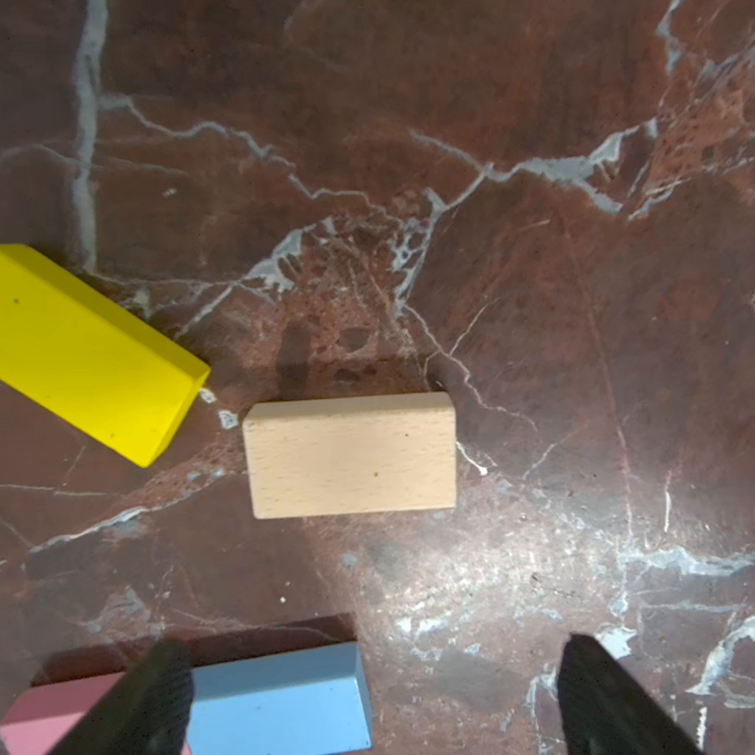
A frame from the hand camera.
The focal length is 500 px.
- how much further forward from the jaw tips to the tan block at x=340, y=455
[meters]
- In the gripper's forward direction, the gap from the tips to the tan block at x=340, y=455 measures 0.054 m.
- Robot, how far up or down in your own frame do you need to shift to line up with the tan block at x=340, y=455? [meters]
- In the end effector frame, the vertical misalignment between the approach axis and the tan block at x=340, y=455 is 0.007 m up.
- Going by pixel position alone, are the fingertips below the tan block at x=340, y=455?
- Yes.
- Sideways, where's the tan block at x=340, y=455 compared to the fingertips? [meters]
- Seen from the wrist camera, the tan block at x=340, y=455 is offset from the fingertips by 0.009 m to the left.
